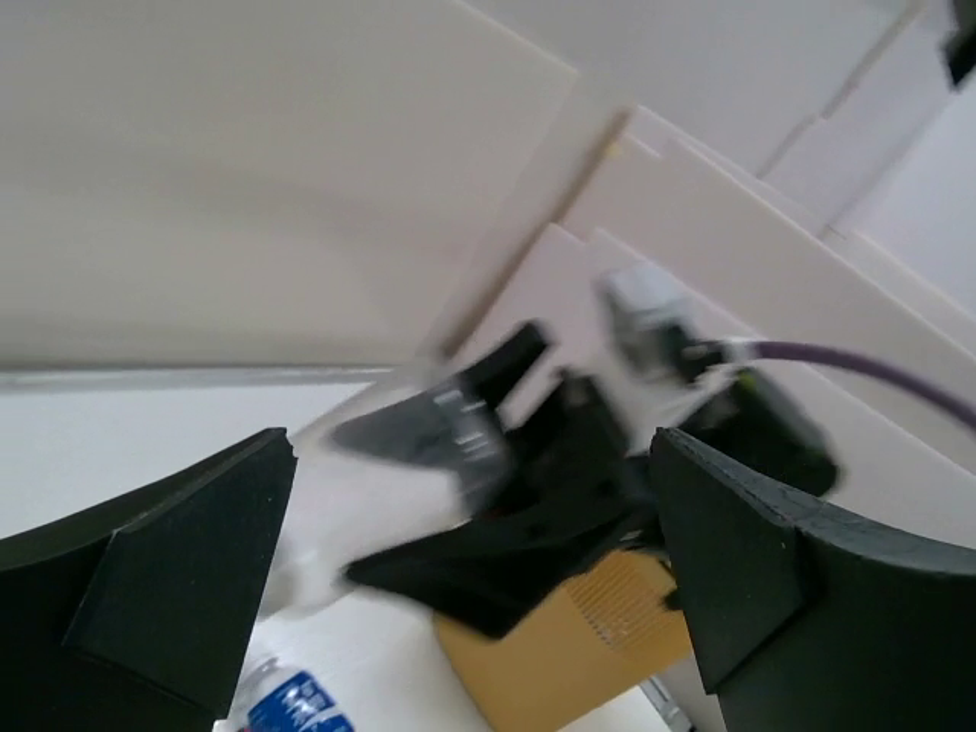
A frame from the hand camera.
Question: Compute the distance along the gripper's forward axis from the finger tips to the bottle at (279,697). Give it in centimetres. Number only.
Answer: 1.7

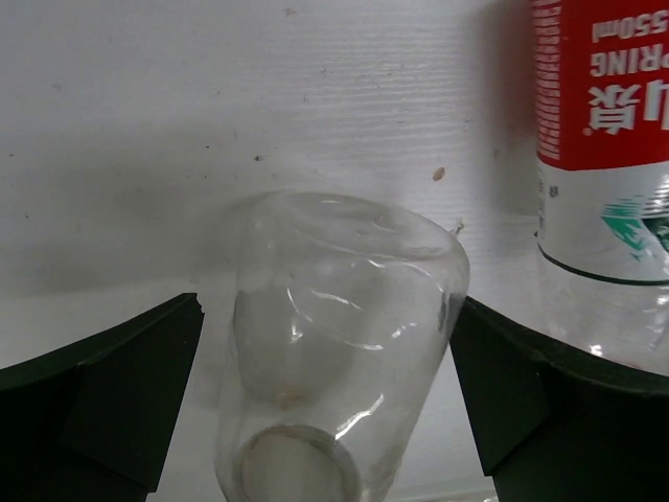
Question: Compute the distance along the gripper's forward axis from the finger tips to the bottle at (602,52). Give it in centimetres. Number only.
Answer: 2.6

